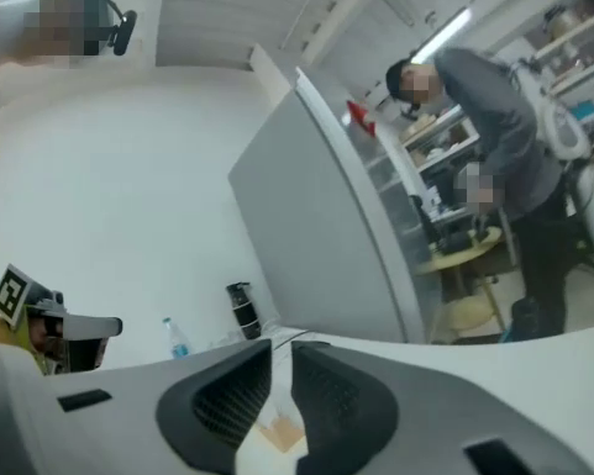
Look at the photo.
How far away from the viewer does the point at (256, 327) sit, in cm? I'd estimate 71.5 centimetres.
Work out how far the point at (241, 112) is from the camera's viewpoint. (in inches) Roughly 45.4 inches.
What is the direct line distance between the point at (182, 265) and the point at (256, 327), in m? About 0.408 metres, straight-line.
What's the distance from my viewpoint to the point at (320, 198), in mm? Its depth is about 530 millimetres.
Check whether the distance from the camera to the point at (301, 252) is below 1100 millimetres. Yes.
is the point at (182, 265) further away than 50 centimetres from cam Yes.
